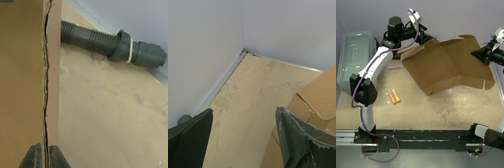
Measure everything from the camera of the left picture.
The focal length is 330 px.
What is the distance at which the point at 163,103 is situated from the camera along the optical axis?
27.30 inches

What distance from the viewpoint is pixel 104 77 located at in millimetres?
705

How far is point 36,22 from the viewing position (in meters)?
0.349

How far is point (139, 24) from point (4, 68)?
1.393 ft

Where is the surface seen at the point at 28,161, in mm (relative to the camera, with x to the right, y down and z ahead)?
(-20, 27, 116)

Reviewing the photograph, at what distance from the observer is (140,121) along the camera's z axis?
658 mm

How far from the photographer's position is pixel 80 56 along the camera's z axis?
728mm

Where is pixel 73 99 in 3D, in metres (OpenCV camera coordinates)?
(-0.022, 0.031, 0.659)

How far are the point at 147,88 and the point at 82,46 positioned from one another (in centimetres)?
16.0

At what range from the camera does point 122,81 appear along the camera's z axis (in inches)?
27.88

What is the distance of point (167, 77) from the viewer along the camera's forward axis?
0.744 metres

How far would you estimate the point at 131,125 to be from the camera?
2.131 feet

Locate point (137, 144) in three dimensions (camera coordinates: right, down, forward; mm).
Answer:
(96, 112, 628)

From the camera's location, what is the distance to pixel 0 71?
0.398 metres
